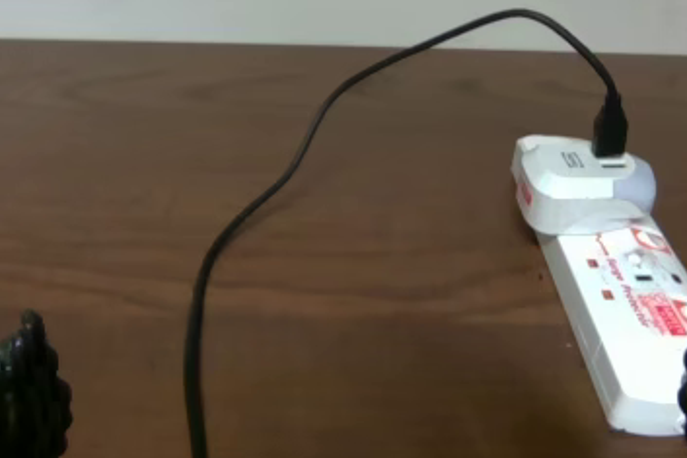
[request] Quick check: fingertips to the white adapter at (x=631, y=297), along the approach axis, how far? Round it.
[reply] 0.18 meters
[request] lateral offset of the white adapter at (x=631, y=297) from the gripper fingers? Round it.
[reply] right by 0.13 meters
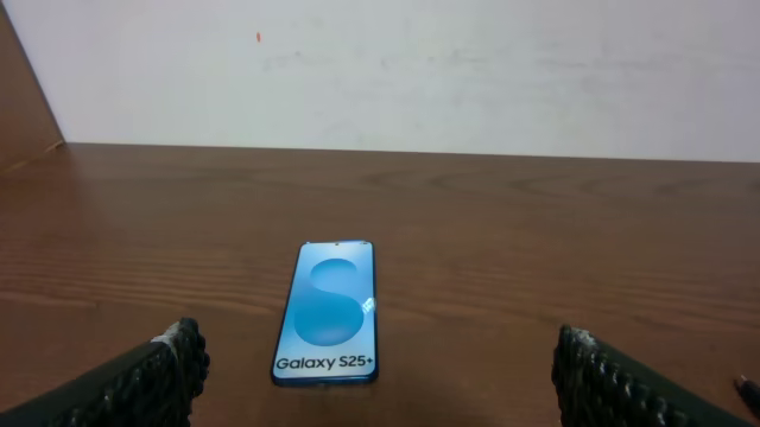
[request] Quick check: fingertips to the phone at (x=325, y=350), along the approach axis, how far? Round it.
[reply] 0.14 meters
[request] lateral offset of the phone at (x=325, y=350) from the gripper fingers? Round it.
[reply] left by 0.04 meters
